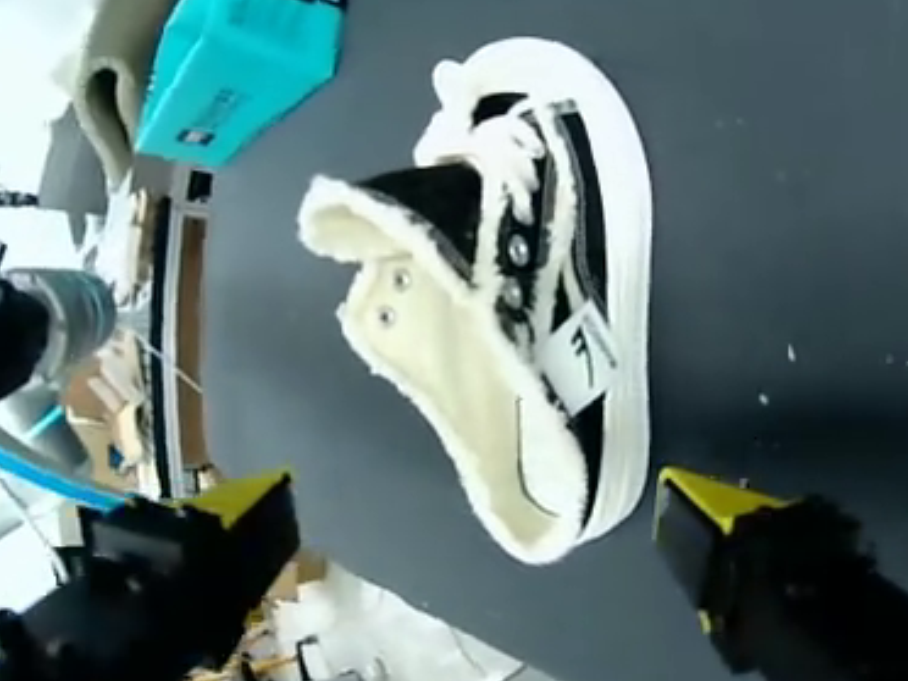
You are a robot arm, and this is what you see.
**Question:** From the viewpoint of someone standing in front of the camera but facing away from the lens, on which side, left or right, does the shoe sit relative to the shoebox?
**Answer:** Right

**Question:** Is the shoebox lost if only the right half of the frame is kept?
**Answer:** Yes

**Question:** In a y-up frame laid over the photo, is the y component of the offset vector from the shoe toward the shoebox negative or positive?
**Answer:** Positive

